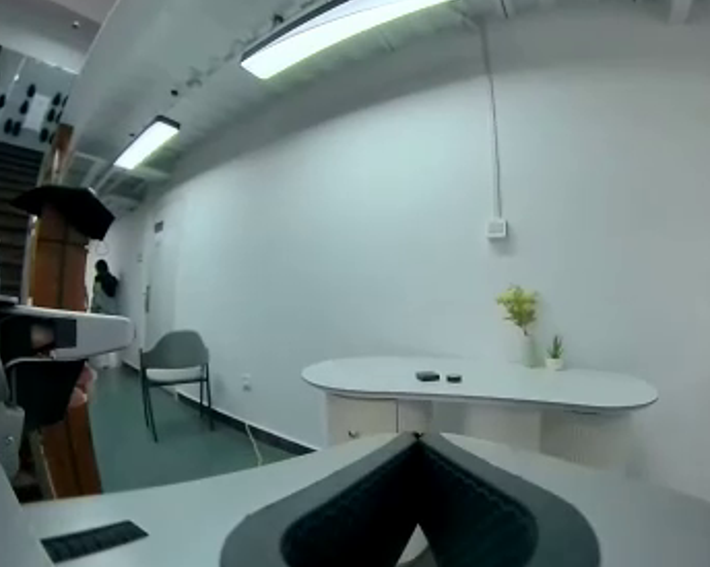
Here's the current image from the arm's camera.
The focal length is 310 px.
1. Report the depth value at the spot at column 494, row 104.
approximately 47.7 inches
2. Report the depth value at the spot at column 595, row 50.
approximately 36.1 inches
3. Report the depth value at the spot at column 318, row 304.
approximately 69.7 inches
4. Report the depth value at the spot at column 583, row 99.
approximately 38.0 inches
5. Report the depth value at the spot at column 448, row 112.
approximately 53.1 inches
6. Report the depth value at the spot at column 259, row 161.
approximately 87.5 inches
